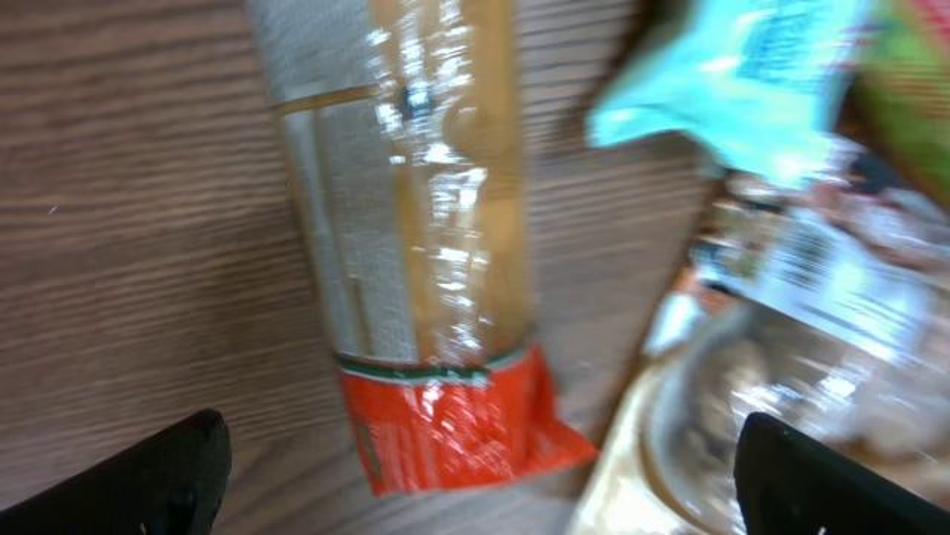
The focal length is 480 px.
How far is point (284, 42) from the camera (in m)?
0.131
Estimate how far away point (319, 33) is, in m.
0.126
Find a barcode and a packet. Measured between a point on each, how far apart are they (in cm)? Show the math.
Barcode: at (809, 247), depth ≈ 17.4 cm
Packet: at (397, 110), depth ≈ 12.8 cm
Gap in the image plane ≈ 14.7 cm
Depth gap = 17.4 - 12.8 = 4.6 cm
Total distance = sqrt(gap in the image plane^2 + depth gap^2) = sqrt(14.7^2 + 4.6^2) = 15.4 cm
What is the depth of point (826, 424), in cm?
17.5
